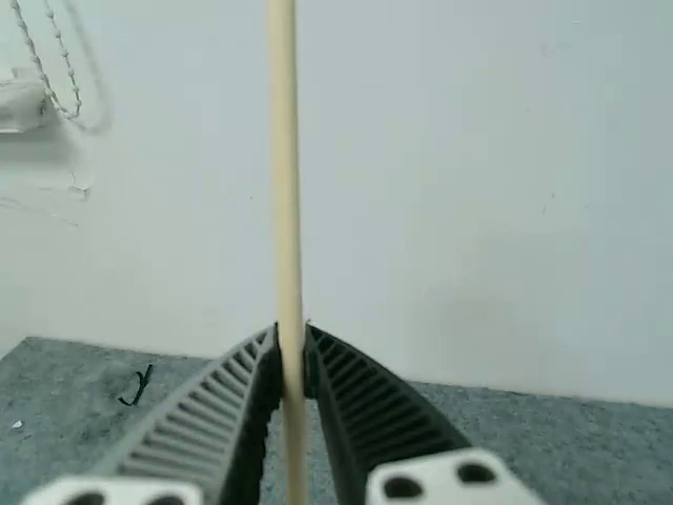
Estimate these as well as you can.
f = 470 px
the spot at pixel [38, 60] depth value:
0.35 meters
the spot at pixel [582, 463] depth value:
0.36 meters
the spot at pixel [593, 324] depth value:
0.38 meters
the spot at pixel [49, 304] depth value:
0.49 meters
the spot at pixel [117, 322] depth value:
0.48 meters
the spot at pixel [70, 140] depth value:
0.38 meters
